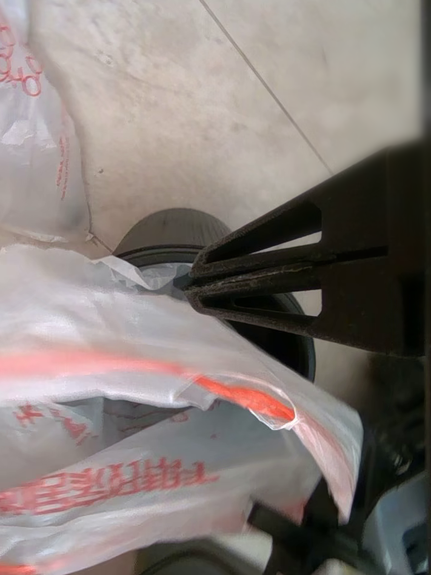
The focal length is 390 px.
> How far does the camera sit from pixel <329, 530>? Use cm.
28.0
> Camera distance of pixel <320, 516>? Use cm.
29.2
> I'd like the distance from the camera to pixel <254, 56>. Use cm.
49.9
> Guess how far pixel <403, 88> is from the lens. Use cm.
52.8
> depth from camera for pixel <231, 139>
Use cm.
53.7
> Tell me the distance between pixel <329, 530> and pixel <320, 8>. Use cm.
55.5
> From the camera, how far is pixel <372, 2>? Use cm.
48.5
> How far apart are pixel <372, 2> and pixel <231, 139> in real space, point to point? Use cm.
22.6
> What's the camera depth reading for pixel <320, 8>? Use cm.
48.4
